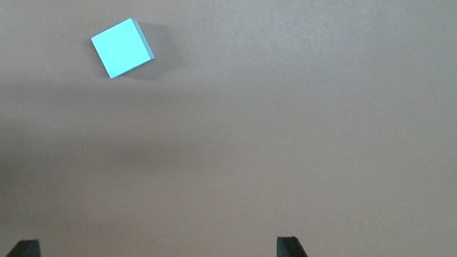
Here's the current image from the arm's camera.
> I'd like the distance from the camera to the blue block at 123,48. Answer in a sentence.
The blue block at 123,48 sits about 517 mm away.
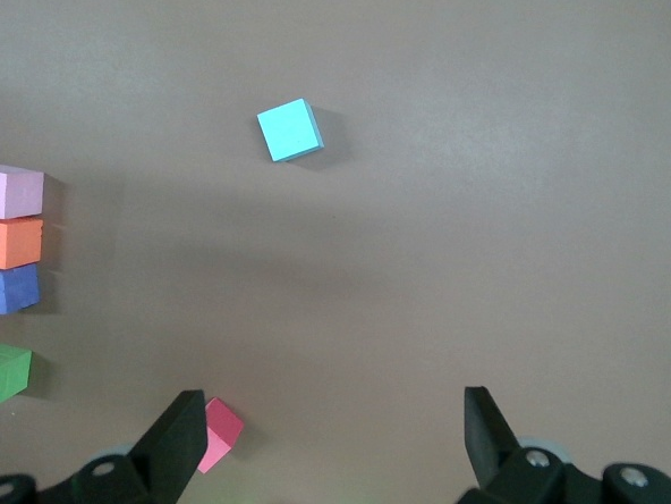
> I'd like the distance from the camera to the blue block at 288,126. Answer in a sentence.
The blue block at 288,126 sits about 523 mm away.
